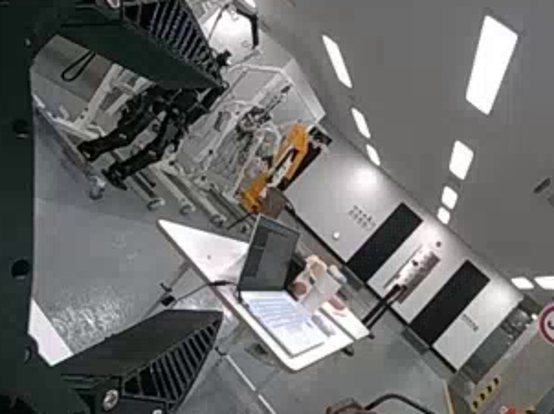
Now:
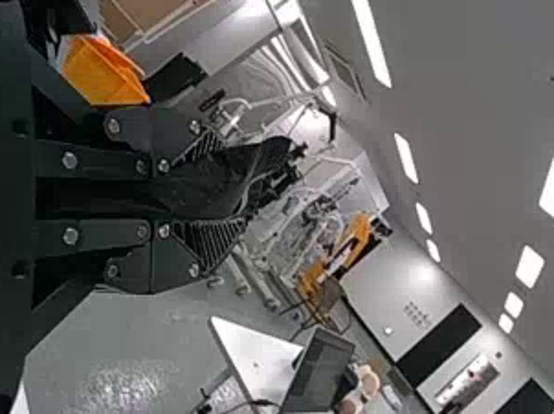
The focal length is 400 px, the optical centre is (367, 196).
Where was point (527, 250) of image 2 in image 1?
[457, 144]
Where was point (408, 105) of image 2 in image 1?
[333, 3]
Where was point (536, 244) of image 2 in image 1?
[466, 138]
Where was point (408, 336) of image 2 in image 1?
[355, 238]
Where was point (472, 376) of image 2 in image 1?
[416, 265]
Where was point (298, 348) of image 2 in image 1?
[246, 244]
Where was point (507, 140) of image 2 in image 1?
[433, 35]
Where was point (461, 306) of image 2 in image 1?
[402, 205]
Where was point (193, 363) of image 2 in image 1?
[148, 278]
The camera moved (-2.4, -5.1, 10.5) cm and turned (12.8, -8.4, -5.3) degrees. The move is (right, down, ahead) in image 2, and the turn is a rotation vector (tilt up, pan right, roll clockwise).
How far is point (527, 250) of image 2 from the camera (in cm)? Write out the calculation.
Match in image 1: (457, 144)
Lens distortion: small
Corrected for the turn = (457, 144) rotated by (-12.8, 8.4, 5.3) degrees = (522, 245)
Disparity in x = 522 - 527 = -5 px, too small to triangulate
Depth by eye ≈ 474.3 cm
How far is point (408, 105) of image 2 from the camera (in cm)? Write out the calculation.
Match in image 1: (333, 3)
Lens distortion: small
Corrected for the turn = (333, 3) rotated by (-12.8, 8.4, 5.3) degrees = (405, 104)
Disparity in x = 405 - 408 = -3 px, too small to triangulate
Depth by eye ≈ 471.9 cm
